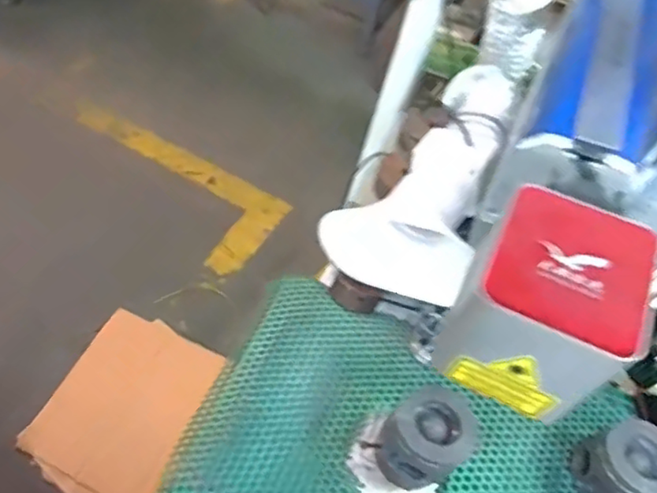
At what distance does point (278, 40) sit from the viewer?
2.555 meters

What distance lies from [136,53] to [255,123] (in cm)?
56.3

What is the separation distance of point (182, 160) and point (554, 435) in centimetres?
156.3

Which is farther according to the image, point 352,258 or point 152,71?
point 152,71

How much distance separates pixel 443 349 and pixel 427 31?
545mm

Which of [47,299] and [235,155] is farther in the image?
[235,155]

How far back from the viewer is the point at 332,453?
73.2 cm

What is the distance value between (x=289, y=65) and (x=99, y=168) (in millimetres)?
937

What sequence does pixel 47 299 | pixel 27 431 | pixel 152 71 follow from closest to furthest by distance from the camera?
pixel 27 431 < pixel 47 299 < pixel 152 71

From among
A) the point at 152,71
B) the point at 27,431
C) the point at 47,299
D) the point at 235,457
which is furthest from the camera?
the point at 152,71

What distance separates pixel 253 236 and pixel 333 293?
1088mm

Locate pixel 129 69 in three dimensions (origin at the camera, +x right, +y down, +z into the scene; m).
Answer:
(-0.819, -0.725, 2.461)

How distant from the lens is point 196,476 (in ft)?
2.244

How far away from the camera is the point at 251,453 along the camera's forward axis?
712 mm

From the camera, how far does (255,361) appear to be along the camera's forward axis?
0.791 meters

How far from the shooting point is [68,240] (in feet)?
6.524

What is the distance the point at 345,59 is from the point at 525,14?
1663mm

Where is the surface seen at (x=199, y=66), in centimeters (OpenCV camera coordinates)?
(-54.3, -74.7, 254.7)

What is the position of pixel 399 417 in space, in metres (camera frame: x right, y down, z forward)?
(0.077, 0.194, 0.701)

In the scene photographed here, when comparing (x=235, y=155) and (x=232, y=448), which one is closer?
(x=232, y=448)

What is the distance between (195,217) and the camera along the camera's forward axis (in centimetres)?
201.3

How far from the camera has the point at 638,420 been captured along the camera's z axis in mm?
790

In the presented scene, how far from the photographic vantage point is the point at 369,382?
31.56 inches
